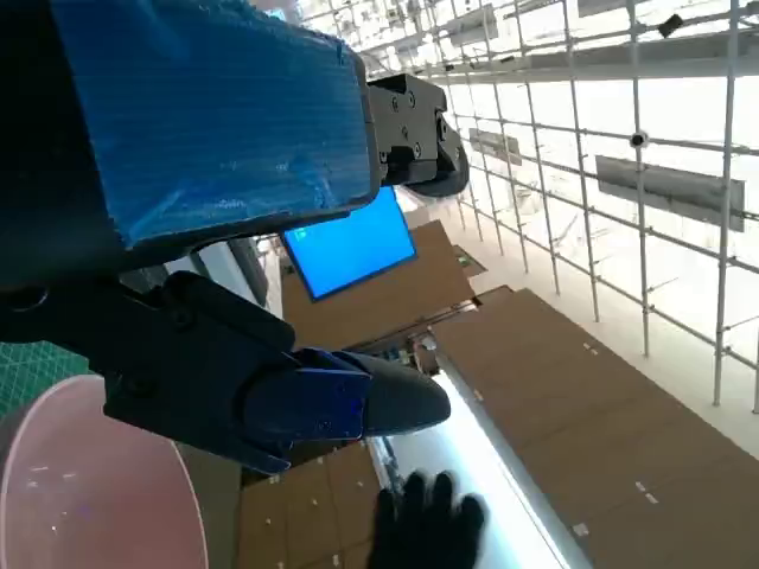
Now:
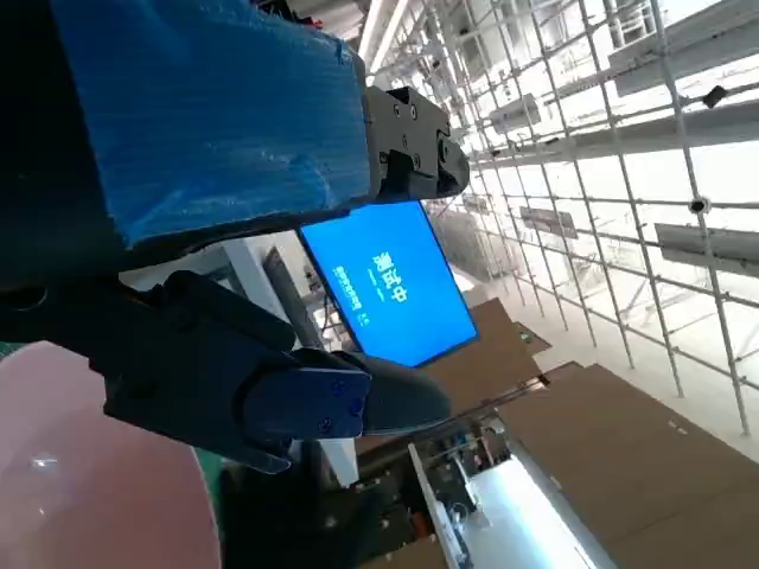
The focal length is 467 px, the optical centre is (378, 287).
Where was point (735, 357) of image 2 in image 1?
[648, 287]
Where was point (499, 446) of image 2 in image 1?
[430, 362]
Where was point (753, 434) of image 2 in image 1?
[652, 355]
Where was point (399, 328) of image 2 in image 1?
[337, 244]
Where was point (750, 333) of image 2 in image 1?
[664, 266]
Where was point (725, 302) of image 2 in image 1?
[647, 236]
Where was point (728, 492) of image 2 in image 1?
[624, 404]
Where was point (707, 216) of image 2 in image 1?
[644, 151]
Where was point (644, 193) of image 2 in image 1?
[589, 123]
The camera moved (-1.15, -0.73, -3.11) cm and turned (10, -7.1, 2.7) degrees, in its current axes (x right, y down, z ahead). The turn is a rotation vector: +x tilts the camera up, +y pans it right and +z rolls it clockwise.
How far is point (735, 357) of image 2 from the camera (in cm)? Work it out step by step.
In image 1: (648, 287)
Lens distortion: small
Corrected for the turn = (648, 287) rotated by (-10, 7.1, -2.7) degrees = (738, 357)
Disparity in x = 738 − 735 = 3 px, too small to triangulate
Depth by eye ≈ 295.3 cm
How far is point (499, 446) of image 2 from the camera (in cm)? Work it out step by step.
In image 1: (430, 362)
Lens distortion: small
Corrected for the turn = (430, 362) rotated by (-10, 7.1, -2.7) degrees = (499, 448)
Disparity in y = 448 − 446 = 2 px, too small to triangulate
Depth by eye ≈ 330.4 cm
